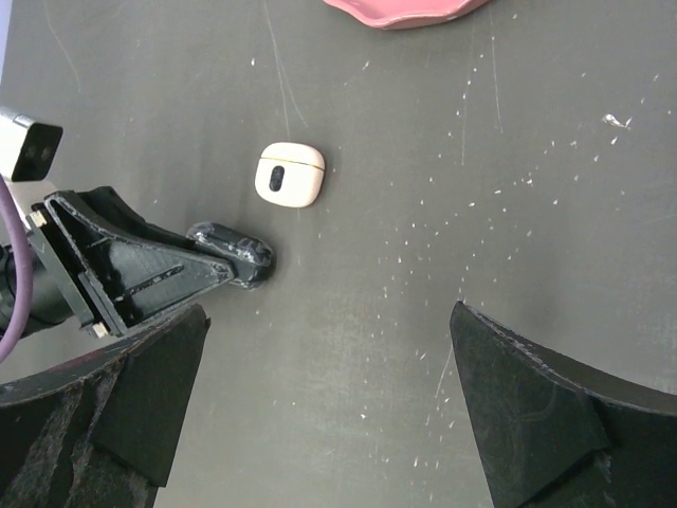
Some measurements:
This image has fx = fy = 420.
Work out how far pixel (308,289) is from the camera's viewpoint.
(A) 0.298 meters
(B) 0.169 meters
(A)
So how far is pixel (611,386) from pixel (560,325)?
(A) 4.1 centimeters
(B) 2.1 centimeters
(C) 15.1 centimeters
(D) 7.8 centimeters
(C)
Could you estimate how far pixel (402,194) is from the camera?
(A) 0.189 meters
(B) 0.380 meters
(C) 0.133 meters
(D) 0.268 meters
(D)
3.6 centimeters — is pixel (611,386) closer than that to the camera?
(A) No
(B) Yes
(A)
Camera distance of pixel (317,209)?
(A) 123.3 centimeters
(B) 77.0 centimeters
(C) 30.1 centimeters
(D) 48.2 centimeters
(C)
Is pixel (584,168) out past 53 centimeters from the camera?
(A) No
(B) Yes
(A)
